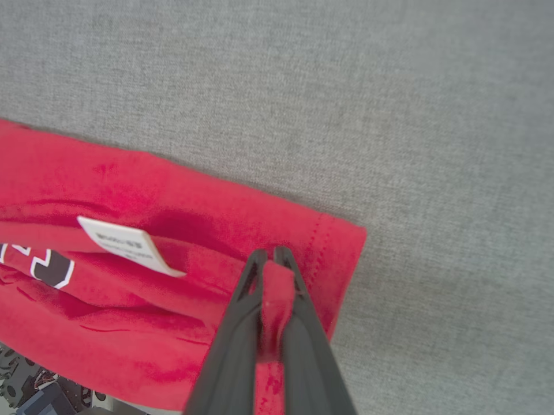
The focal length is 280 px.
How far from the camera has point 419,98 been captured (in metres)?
0.107

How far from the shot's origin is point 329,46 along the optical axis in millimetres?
112

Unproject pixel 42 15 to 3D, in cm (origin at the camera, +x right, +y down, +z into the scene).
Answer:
(-11.8, -9.7, 14.0)

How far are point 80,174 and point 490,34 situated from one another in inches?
6.90

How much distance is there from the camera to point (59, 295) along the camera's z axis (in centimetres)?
14.5

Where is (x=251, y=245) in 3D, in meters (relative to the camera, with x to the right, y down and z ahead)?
(-0.011, 0.016, 0.117)

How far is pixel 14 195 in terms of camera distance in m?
0.142

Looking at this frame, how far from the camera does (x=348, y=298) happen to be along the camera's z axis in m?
0.117

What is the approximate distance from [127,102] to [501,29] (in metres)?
0.149

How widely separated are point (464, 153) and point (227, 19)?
105 mm

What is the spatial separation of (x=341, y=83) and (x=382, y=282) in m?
0.079

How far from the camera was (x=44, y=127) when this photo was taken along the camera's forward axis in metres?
0.143

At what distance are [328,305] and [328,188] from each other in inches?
1.86

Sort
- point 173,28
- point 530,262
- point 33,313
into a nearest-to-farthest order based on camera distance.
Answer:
point 530,262 < point 173,28 < point 33,313

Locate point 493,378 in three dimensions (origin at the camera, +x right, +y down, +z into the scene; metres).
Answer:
(0.086, 0.068, 0.107)

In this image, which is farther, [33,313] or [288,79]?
[33,313]

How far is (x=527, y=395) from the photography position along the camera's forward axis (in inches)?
4.12

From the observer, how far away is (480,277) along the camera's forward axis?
106 mm

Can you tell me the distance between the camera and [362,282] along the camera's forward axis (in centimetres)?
11.5

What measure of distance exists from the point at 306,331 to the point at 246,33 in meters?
0.113

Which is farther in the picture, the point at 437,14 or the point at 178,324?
the point at 178,324

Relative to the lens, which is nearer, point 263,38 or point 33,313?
point 263,38

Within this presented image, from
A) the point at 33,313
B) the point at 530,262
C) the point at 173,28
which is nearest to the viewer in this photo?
the point at 530,262
